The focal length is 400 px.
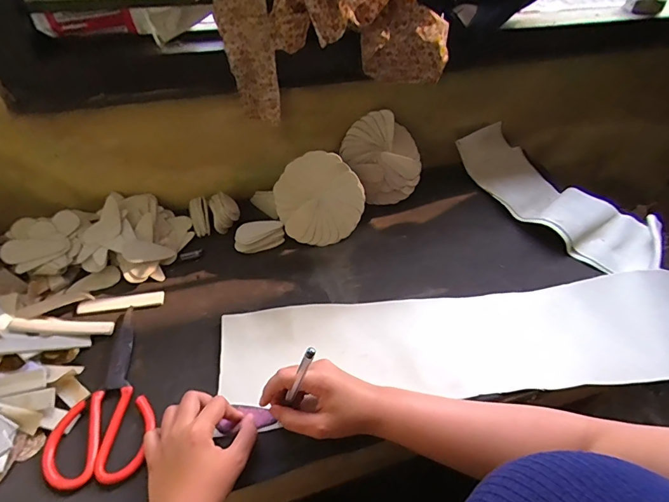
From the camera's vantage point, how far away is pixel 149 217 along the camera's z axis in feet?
1.950

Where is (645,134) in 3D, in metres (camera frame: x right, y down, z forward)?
(0.750, -0.281, 0.967)

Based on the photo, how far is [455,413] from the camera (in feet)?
1.307

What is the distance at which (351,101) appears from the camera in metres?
0.638

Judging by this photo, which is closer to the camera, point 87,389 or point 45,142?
point 87,389

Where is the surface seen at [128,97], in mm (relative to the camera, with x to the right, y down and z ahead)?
(-291, -216, 565)

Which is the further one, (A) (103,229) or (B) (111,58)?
(B) (111,58)

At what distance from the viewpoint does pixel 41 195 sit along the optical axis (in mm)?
597

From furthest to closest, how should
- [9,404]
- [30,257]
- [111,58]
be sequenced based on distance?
[111,58] > [30,257] > [9,404]

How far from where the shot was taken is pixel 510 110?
34.83 inches

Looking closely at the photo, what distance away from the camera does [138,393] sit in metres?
0.451

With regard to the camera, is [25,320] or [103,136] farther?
[103,136]

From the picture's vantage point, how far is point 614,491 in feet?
0.760

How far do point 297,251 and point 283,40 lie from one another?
29.0cm

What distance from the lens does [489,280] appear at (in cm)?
58.5

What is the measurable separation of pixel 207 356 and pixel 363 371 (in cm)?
19.1

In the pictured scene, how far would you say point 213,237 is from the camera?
2.068ft

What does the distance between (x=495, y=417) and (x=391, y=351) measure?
0.146 m

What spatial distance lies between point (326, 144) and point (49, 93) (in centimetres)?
39.3

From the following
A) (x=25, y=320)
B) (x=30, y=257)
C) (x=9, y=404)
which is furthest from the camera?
(x=30, y=257)

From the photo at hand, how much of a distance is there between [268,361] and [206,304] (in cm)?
12.1

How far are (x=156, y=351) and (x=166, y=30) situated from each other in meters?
0.421

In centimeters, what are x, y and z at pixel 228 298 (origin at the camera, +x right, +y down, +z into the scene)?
(-14.5, 6.5, 54.7)
